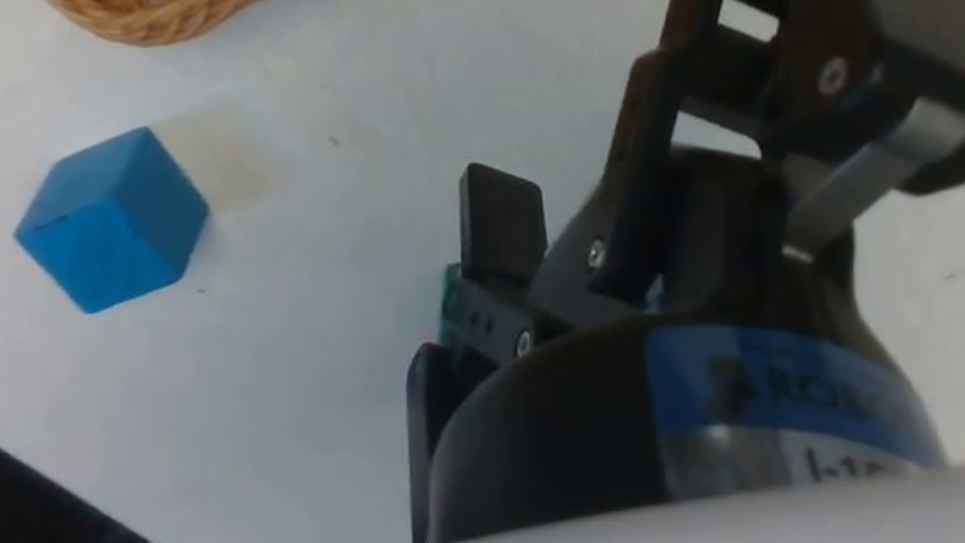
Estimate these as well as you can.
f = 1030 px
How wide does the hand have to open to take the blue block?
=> About 2.6 inches
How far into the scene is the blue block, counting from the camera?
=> About 16.0 inches
